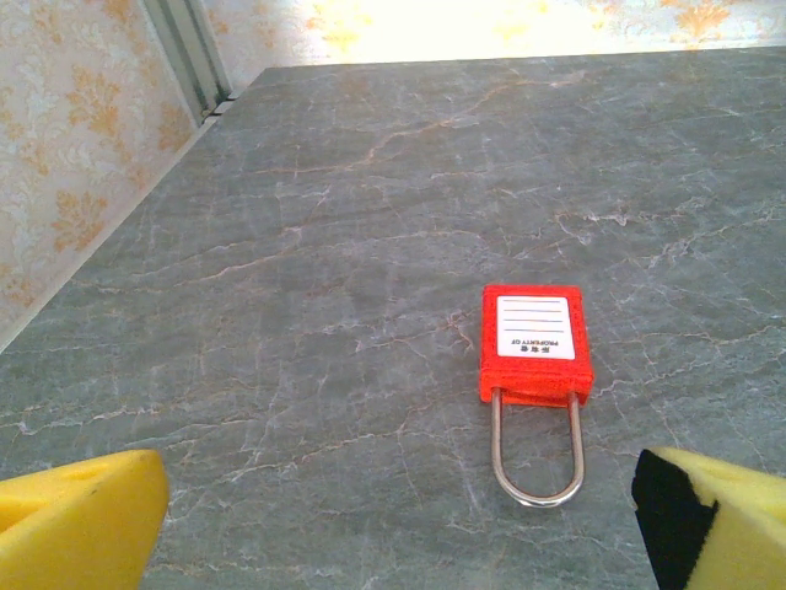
The red padlock @ (533, 342) is positioned to the gripper's right.
Depth-wise, along the approach, the red padlock @ (533, 342) lies in front of the fingers by 8.3 centimeters.
